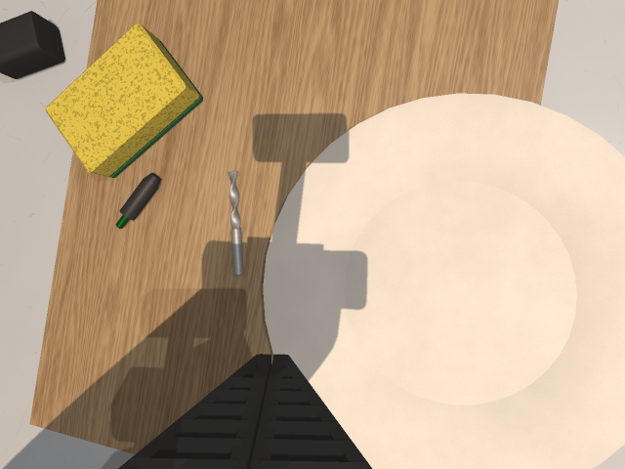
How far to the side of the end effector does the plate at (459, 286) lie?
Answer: 4.1in to the right
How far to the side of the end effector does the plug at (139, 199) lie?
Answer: 4.3in to the left
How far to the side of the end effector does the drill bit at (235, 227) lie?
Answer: 1.6in to the left
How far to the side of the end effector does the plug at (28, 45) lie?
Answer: 7.4in to the left
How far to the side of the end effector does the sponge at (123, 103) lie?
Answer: 4.5in to the left
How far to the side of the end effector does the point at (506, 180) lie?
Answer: 5.1in to the right
